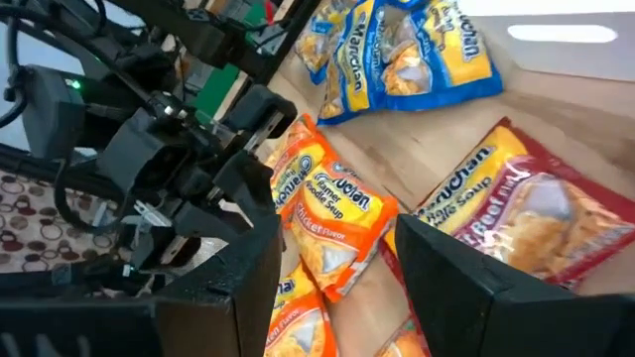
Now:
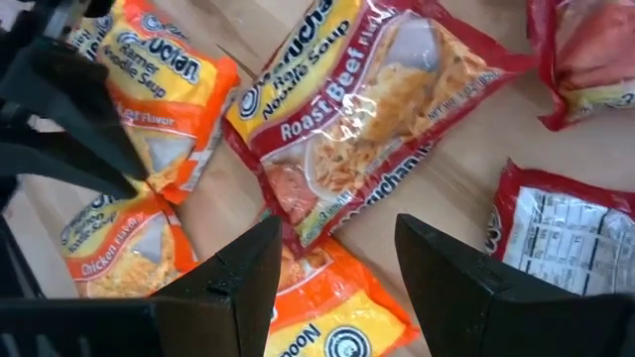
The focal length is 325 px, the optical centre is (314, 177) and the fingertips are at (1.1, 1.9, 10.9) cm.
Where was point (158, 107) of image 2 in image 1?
[336, 225]
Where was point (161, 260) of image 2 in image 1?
[310, 350]
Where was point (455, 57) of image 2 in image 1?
[587, 210]
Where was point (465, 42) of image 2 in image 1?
[599, 200]
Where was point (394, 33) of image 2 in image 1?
[529, 189]
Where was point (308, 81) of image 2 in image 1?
[455, 218]
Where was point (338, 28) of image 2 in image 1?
[482, 182]
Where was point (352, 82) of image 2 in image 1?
[493, 222]
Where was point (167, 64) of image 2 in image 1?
[347, 196]
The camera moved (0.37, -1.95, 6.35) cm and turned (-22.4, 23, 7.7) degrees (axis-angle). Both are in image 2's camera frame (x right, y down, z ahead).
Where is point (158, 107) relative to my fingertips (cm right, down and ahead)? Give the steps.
Same point in image 1: (336, 225)
Lens distortion: small
With the camera's turn undone = (336, 225) rotated by (22.4, -23, -7.7) degrees = (197, 99)
Parallax in x = 197 - 158 = 39 px
Pixels from centre = 197 - 314 = -117 px
Depth = (focal length * move right - pixels from centre * move ahead) / parallax = (325 * 0.37 - (-117) * 6.35) / 39 = (120.25 - (-742.95)) / 39 = 863.2 / 39 = 22.1 cm
Right of the camera = (x - centre x) * depth / focal length = (158 - 314) * 22.1 / 325 = -10.6 cm
Down from the camera = (y - centre y) * depth / focal length = (107 - 177) * 22.1 / 325 = -4.8 cm
Offset = (right, down, depth) - fingertips = (-10.6, -4.8, 22.1) - (1.1, 1.9, 10.9) = (-11.7, -6.7, 11.2) cm
Is that point where the fingertips would close? no
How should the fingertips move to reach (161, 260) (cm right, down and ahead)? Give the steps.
Same point in image 1: (310, 350)
Lens distortion: small
With the camera's turn undone = (310, 350) rotated by (22.4, -23, -7.7) degrees = (194, 222)
Parallax in y = 222 - 260 = -38 px
Pixels from centre = 222 - 177 = 45 px
Depth = (focal length * move down - pixels from centre * move ahead) / parallax = (325 * (-1.95) - 45 * 6.35) / (-38) = (-633.75 - 285.75) / (-38) = -919.5 / (-38) = 24.2 cm
Right of the camera = (x - centre x) * depth / focal length = (161 - 314) * 24.2 / 325 = -11.4 cm
Down from the camera = (y - centre y) * depth / focal length = (260 - 177) * 24.2 / 325 = 6.2 cm
Offset = (right, down, depth) - fingertips = (-11.4, 6.2, 24.2) - (1.1, 1.9, 10.9) = (-12.5, 4.3, 13.3) cm
Is that point where the fingertips would close? no
